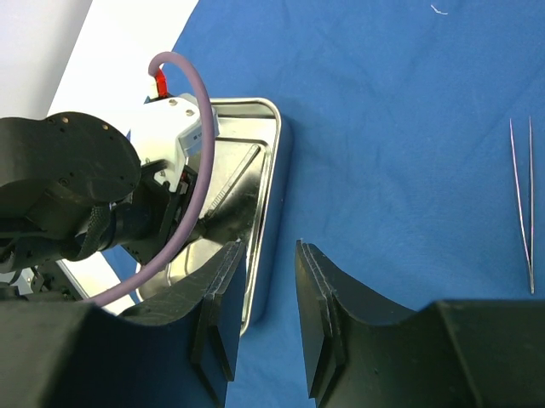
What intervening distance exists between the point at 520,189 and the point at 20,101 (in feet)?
2.433

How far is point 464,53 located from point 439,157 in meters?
0.088

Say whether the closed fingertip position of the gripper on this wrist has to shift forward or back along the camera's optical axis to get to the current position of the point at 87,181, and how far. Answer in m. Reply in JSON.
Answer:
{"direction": "forward", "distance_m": 0.029}

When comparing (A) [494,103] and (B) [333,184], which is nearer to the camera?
(A) [494,103]

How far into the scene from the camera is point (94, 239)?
224 millimetres

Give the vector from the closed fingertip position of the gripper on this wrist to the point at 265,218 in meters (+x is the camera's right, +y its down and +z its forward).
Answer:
(-0.002, -0.005, 0.159)

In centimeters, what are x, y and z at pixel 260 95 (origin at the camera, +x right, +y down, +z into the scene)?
(-1.2, -11.8, 37.0)

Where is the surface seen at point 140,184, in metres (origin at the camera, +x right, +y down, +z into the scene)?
(-0.106, -0.015, 0.274)

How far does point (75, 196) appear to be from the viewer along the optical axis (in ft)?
0.577

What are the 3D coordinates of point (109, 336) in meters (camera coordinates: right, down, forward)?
(-0.018, 0.015, 0.038)

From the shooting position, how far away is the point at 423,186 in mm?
283

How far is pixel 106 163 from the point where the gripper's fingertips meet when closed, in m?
0.107

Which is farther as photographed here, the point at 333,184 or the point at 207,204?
the point at 207,204

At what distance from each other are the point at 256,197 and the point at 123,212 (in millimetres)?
147

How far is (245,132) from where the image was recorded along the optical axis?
1.239ft

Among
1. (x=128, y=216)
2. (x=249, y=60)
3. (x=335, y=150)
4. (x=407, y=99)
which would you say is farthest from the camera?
(x=249, y=60)

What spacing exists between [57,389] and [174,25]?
19.62 inches

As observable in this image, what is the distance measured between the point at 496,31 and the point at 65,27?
2.122 ft

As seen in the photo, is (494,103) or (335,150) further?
(335,150)

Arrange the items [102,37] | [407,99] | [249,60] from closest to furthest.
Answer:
[407,99]
[249,60]
[102,37]

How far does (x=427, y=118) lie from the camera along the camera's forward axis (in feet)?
0.939

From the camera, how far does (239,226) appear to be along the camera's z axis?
37.1 centimetres

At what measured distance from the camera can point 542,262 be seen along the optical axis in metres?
0.240

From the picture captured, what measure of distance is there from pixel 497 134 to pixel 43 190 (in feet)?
1.026

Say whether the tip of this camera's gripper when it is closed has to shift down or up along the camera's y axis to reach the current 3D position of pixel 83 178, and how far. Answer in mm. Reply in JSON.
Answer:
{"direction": "up", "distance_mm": 31}

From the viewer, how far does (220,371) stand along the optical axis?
9.4 cm

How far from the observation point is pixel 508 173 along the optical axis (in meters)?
0.255
